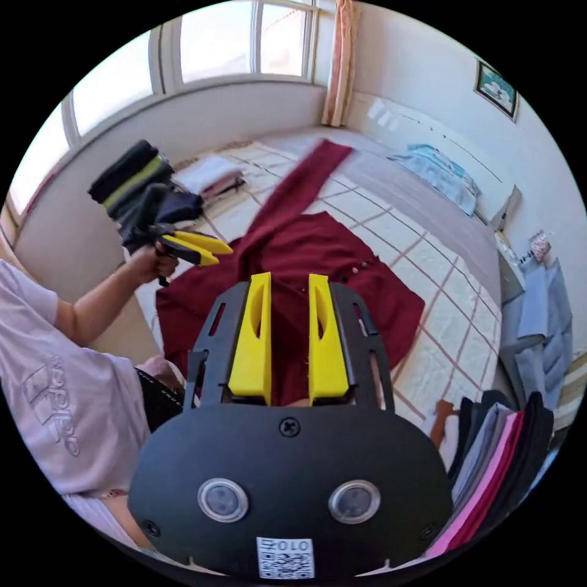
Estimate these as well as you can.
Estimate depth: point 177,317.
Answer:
41.0 cm from the camera.
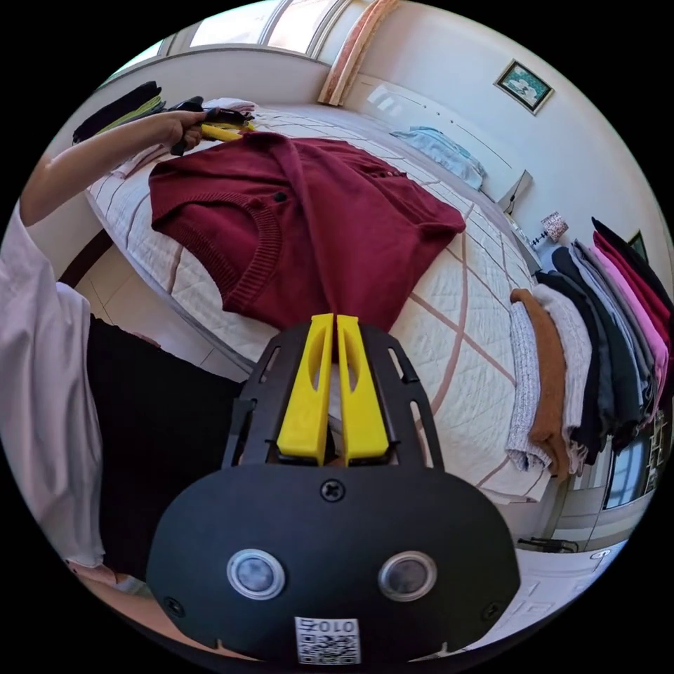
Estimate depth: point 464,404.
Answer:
23.7 cm from the camera.
